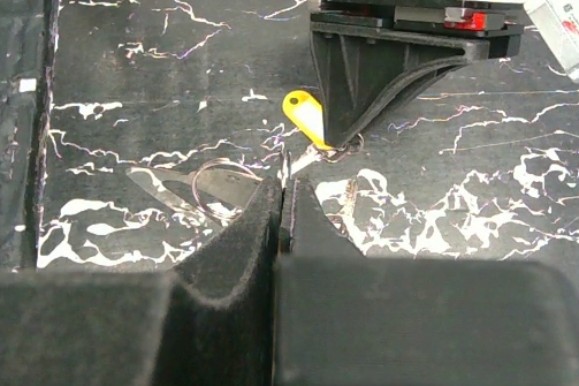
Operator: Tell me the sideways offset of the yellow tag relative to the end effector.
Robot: Right: 0.3 cm
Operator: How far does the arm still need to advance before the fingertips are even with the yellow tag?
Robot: Roughly 14.9 cm
